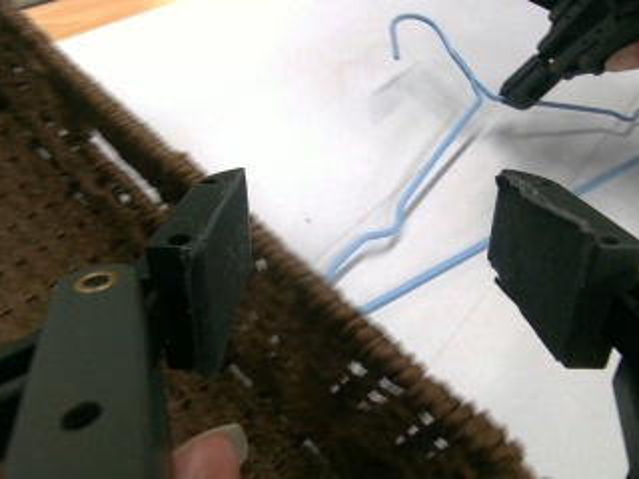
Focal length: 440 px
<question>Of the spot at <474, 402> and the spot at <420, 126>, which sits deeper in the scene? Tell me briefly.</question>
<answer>The spot at <420, 126>, by depth.</answer>
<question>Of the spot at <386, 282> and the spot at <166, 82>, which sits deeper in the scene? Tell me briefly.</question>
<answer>The spot at <166, 82>, by depth.</answer>
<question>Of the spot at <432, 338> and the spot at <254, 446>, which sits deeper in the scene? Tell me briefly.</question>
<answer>The spot at <432, 338>, by depth.</answer>
